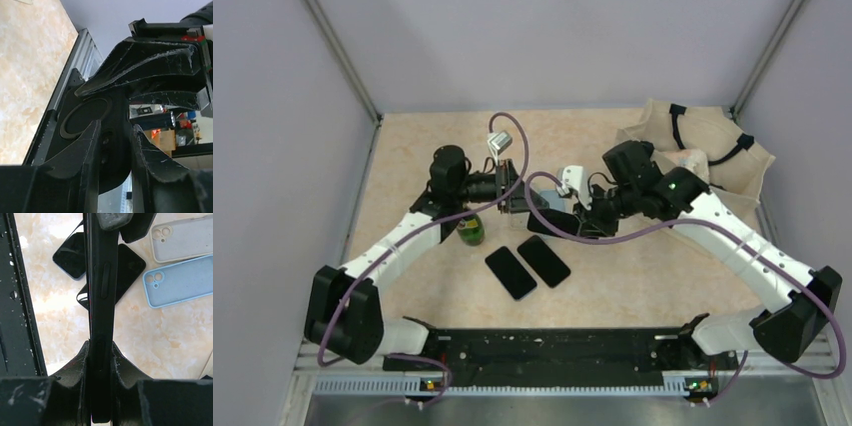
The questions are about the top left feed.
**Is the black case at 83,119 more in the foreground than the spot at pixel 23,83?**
Yes

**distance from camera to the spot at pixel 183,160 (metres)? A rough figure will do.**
4.42 metres

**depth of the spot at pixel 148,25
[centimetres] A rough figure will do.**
22 centimetres

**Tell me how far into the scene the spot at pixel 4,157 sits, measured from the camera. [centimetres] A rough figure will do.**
39 centimetres

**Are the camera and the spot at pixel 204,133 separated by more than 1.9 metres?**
Yes

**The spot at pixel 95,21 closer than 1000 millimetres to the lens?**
Yes

